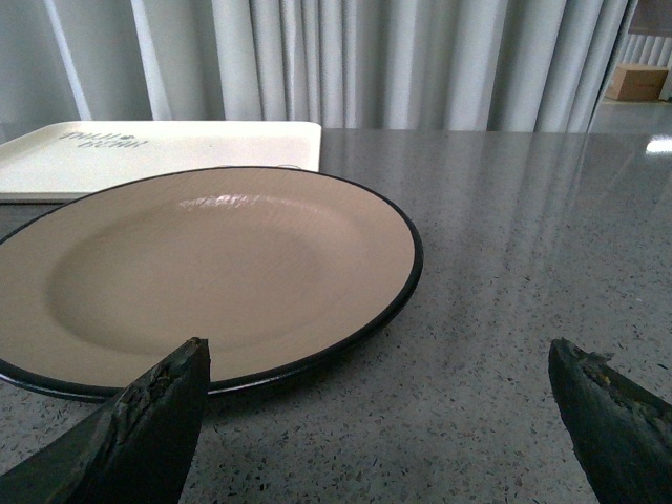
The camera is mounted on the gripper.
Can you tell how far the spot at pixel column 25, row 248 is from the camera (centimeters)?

22.1cm

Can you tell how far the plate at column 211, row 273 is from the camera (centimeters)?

25.7cm

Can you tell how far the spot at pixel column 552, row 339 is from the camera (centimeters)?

23.2cm

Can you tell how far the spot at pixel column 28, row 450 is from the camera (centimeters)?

17.2cm

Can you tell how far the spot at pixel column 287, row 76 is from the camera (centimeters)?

60.6cm

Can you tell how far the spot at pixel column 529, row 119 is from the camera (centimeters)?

64.3cm

